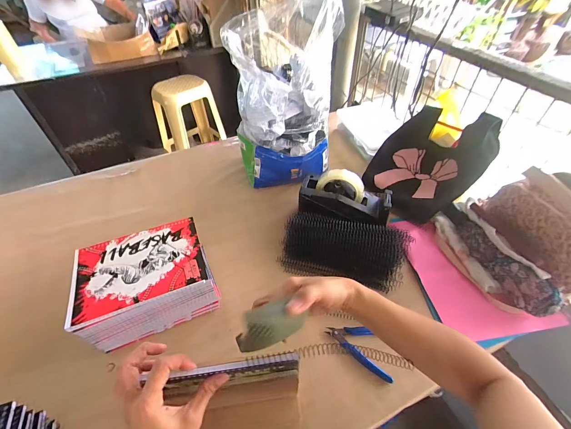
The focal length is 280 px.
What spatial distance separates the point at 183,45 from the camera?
209.4cm

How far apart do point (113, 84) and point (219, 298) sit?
8.050 feet

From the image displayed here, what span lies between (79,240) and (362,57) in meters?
1.085

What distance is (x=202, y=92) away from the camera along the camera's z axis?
2100mm

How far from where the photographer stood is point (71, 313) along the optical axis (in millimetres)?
430

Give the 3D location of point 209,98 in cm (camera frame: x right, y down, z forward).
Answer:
(-57.4, -87.6, 210.3)

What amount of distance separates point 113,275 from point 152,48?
2.081 m

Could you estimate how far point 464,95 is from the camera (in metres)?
0.726

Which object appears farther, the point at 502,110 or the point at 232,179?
the point at 232,179

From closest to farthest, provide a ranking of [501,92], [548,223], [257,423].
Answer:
[257,423] < [548,223] < [501,92]

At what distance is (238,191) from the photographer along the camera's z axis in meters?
0.823

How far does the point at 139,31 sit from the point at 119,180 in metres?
1.749

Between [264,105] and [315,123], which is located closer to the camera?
[264,105]

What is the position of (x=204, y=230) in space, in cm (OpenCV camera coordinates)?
(-20.4, 4.1, 70.2)

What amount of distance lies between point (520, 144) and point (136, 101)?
2.710 m

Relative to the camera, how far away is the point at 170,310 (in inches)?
19.33

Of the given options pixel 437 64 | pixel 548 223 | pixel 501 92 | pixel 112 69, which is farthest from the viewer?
pixel 112 69

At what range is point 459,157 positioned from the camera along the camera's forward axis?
27.34 inches

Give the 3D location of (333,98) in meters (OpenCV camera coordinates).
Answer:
(0.193, -0.462, 1.110)

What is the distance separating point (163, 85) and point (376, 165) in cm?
197.0

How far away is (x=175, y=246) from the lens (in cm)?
51.2

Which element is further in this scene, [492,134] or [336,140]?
[336,140]

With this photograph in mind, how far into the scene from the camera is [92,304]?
436 mm
